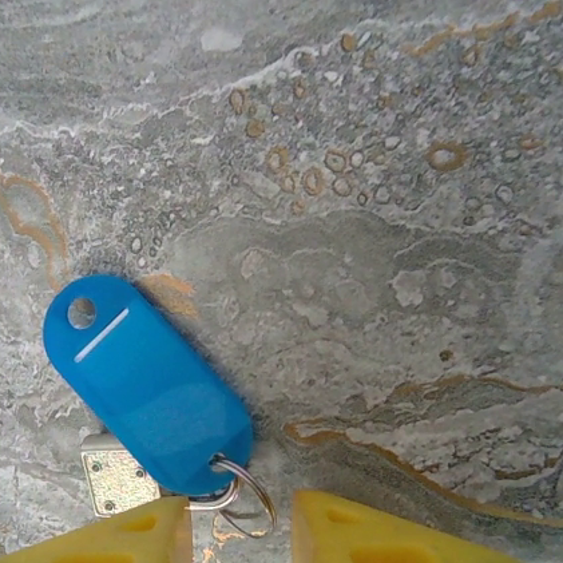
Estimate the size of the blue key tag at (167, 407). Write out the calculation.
True size ≈ 4.9 cm
Edges: (60, 291), (233, 478)
Size in pixels = √((233 - 60)² + (478 - 291)²) = 255 px
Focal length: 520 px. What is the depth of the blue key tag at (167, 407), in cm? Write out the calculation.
Distance from the camera = focal length · true size / size in pixels = 520 · 4.9 / 255 = 10.0 cm
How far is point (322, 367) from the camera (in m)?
0.093
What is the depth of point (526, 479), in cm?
8.5
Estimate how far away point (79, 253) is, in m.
0.105
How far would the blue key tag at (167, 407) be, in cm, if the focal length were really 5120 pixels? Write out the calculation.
Distance from the camera = focal length · true size / size in pixels = 5120 · 4.9 / 255 = 98.4 cm
